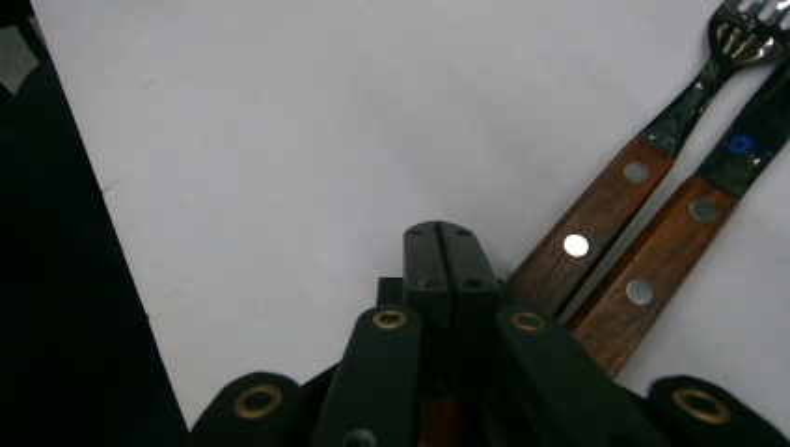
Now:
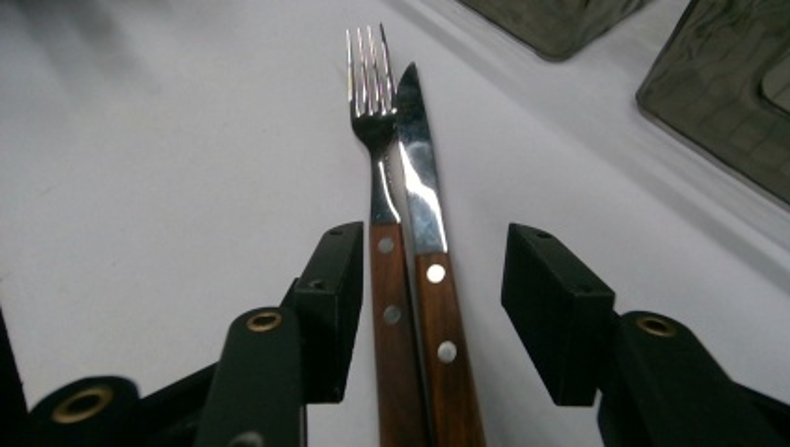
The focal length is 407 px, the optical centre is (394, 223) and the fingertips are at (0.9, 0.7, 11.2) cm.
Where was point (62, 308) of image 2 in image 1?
[184, 227]
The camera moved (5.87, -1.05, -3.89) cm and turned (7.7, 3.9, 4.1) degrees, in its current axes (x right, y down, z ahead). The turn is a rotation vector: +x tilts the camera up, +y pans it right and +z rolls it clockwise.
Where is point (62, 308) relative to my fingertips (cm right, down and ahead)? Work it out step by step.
In image 1: (184, 227)
Lens distortion: small
With the camera's turn undone = (184, 227) rotated by (-7.7, -3.9, -4.1) degrees = (147, 300)
Parallax in x = 147 - 62 = 85 px
Pixels from centre = 147 - 394 = -247 px
Depth = (focal length * move right - pixels from centre * move ahead) / parallax = (407 * 5.87 - (-247) * (-3.89)) / 85 = (2389.09 - 960.83) / 85 = 1428.26 / 85 = 16.8 cm
Right of the camera: about -13.9 cm
Down from the camera: about 3.5 cm
From the fingertips = (right, down, depth) - fingertips = (-13.9, 3.5, 16.8) - (0.9, 0.7, 11.2) = (-14.8, 2.8, 5.6) cm
Between the fingers? no
